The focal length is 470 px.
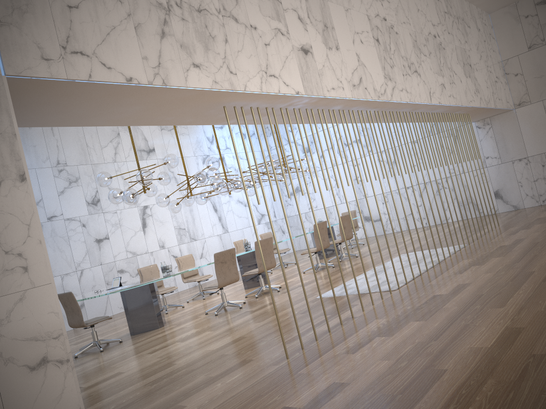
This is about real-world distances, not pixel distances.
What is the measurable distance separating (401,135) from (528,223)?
211 inches

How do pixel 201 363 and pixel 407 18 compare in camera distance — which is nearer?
pixel 201 363

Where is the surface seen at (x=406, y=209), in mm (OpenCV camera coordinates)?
(3967, 135, 14100)

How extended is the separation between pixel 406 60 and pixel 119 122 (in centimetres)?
481

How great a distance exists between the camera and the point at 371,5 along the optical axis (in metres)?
6.80

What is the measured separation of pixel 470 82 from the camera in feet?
31.4

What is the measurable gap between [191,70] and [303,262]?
362 inches

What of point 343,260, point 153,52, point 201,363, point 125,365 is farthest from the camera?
point 343,260

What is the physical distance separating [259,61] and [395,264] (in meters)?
4.91

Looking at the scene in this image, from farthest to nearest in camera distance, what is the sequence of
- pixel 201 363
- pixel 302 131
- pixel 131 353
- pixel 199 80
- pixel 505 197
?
pixel 302 131
pixel 505 197
pixel 131 353
pixel 201 363
pixel 199 80

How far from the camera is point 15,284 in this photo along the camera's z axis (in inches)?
101

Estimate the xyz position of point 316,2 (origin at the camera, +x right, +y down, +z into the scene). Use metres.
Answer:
(0.52, -2.41, 5.64)

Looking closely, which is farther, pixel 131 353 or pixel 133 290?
pixel 133 290

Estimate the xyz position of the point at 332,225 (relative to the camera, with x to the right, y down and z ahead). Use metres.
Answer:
(1.40, 0.48, 11.02)

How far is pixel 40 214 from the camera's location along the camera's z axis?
10632 mm

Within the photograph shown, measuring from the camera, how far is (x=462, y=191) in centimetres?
1299

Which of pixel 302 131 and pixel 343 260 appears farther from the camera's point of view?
pixel 302 131

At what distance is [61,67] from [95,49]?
32 cm

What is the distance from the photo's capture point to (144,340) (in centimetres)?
717

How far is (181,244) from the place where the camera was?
13331 millimetres

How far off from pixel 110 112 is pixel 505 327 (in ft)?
12.1

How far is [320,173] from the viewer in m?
15.9

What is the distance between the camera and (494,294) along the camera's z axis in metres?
4.83
